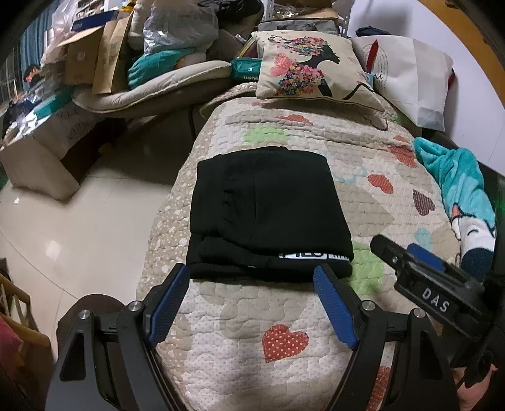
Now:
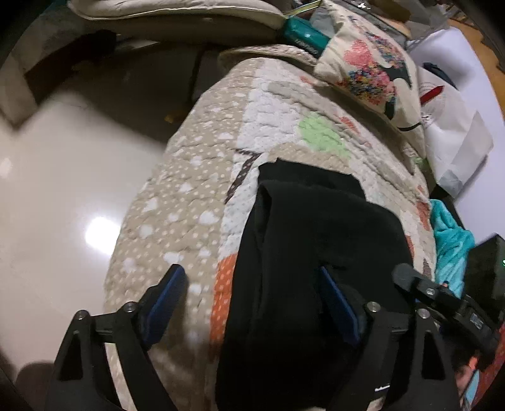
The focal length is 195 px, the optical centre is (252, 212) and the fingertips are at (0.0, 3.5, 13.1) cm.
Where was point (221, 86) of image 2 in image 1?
[201, 132]
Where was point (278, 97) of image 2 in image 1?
[232, 125]
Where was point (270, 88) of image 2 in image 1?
[227, 121]
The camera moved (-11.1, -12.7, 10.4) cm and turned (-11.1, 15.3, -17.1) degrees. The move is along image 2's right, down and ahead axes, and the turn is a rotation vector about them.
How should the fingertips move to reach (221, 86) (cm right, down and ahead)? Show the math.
Same point in image 1: (201, 132)
Lens distortion: significant, but it mostly cancels in the depth
With the camera's turn undone = (201, 132) rotated by (11.1, -15.3, 17.1) degrees = (170, 48)
Parallax in x = 170 − 221 = -51 px
Pixels from centre = 170 − 252 = -82 px
Depth = (focal length × move right − pixels from centre × move ahead) ÷ parallax = (195 × (-11.1) − (-82) × 10.4) ÷ (-51) = (-2164.5 − (-852.8)) ÷ (-51) = -1311.7 ÷ (-51) = 25.7 cm
Right of the camera ≈ -4.9 cm
Down from the camera ≈ -19.9 cm
Offset = (right, down, depth) − fingertips = (-4.9, -19.9, 25.7) − (0.0, 3.5, 13.1) = (-4.9, -23.4, 12.6) cm
Is that point where the fingertips would close? no
